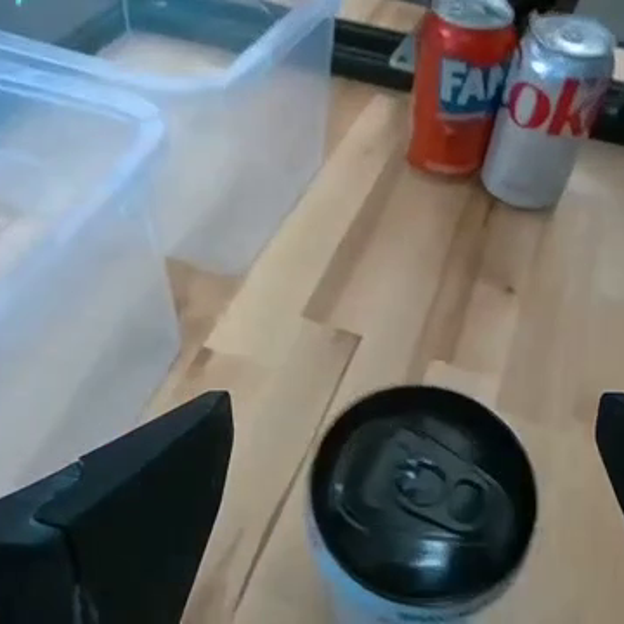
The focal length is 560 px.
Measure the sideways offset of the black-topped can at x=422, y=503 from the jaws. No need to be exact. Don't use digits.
Right: two millimetres
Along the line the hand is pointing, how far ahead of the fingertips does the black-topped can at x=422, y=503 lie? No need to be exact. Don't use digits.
Eight millimetres
